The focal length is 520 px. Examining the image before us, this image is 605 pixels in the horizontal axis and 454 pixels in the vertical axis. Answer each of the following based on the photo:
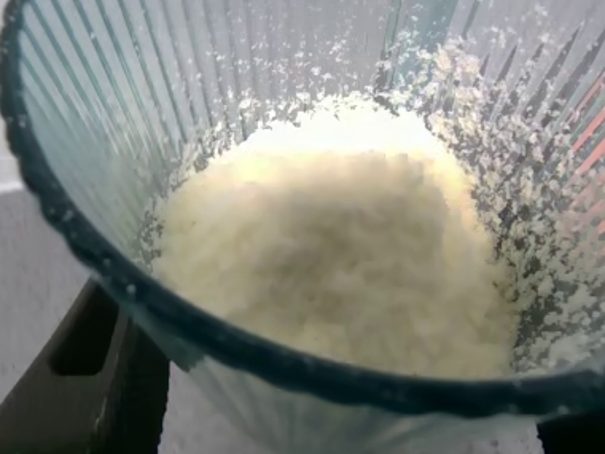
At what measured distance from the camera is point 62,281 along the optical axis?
33.1 centimetres

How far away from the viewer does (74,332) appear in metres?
0.082

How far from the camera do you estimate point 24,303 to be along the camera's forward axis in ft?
1.077

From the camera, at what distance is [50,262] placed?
1.125 feet

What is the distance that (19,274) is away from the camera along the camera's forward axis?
1.127 feet

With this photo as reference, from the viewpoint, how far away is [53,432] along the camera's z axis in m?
0.068

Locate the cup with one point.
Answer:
(83,131)

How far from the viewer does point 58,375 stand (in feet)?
0.249

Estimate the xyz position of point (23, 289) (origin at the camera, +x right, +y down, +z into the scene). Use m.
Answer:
(-0.185, 0.041, 0.336)

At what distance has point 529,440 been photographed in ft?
0.706
